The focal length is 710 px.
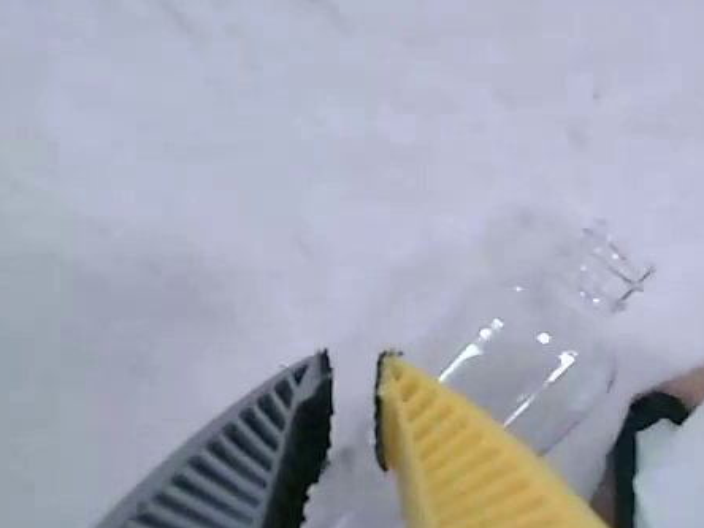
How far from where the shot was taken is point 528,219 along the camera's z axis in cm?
17.9

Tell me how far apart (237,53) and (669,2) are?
0.327 ft

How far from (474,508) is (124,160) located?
0.429 ft

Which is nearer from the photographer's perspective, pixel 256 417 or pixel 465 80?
pixel 256 417

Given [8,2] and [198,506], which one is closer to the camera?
[198,506]

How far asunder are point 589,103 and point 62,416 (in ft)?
0.56

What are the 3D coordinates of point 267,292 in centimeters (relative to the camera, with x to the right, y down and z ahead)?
(-2.3, 0.8, 19.5)

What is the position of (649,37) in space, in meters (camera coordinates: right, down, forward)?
(0.068, -0.052, 0.160)

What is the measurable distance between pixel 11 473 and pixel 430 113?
0.557ft

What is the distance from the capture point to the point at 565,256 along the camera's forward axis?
0.18 meters

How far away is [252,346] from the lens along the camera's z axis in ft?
0.66

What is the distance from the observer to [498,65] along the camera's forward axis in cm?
16.6

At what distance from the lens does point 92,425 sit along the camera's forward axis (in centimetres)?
21.8

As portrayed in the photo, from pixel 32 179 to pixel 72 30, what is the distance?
40 millimetres

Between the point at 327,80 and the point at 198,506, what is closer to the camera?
the point at 198,506

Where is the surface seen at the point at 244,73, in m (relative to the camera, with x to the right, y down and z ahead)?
(-0.026, -0.046, 0.174)

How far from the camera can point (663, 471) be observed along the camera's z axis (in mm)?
172

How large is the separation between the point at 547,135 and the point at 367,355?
0.08 m

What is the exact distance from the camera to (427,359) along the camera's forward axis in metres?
0.20

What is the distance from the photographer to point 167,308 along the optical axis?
0.656 ft

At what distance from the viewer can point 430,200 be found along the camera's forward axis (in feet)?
0.59
